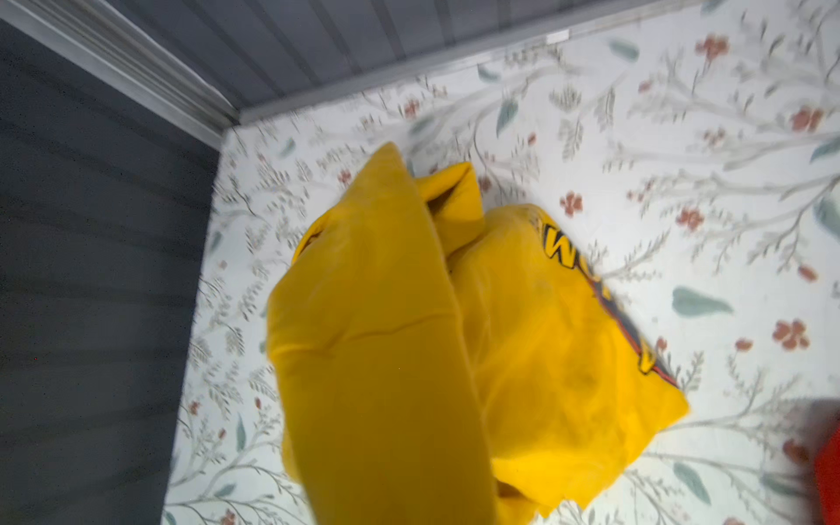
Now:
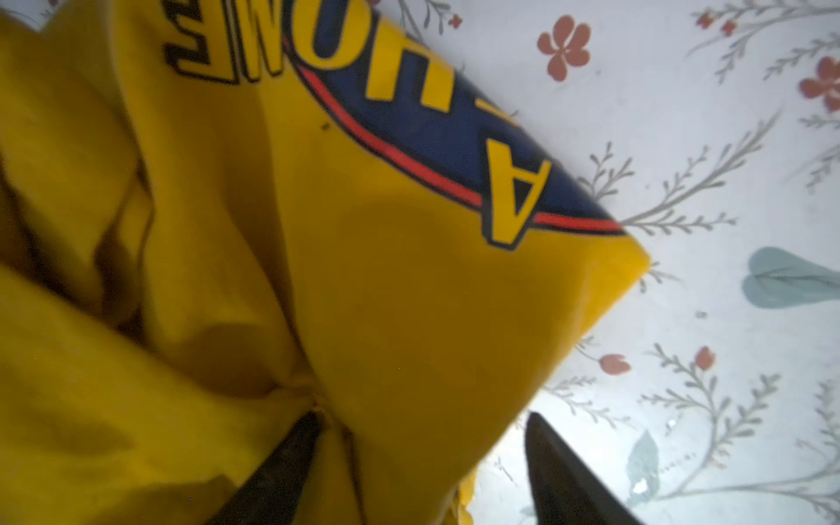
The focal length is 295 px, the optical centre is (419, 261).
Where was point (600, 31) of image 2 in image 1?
[586, 197]
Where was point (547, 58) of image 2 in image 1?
[564, 207]
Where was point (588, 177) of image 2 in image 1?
[588, 254]
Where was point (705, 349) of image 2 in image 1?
[661, 338]
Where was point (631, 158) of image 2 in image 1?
[606, 246]
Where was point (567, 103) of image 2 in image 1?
[575, 224]
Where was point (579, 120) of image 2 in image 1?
[581, 231]
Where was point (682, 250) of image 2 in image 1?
[639, 288]
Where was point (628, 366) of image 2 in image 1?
hidden
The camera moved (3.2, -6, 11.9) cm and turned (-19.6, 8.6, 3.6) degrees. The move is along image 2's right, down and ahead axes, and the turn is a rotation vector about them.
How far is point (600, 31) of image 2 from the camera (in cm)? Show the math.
Match in image 1: (586, 197)
Lens distortion: small, but non-square pixels can throw off triangulation
Depth ≈ 9.2 cm
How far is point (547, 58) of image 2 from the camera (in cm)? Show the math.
Match in image 1: (564, 207)
Lens distortion: small, but non-square pixels can throw off triangulation
Depth ≈ 9.5 cm
